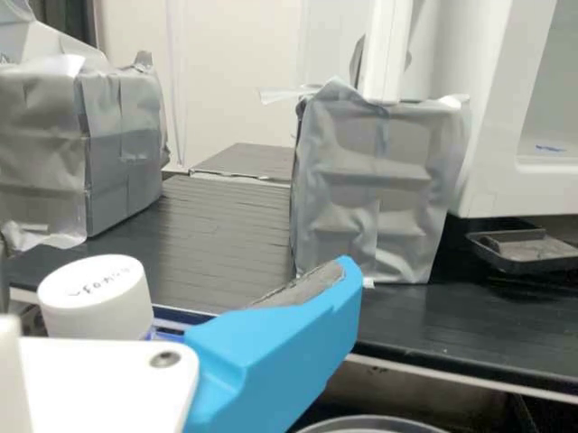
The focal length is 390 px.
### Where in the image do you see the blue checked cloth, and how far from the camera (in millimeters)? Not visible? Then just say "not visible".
not visible

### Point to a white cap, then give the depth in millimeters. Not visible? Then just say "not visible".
(96, 303), 146 millimeters

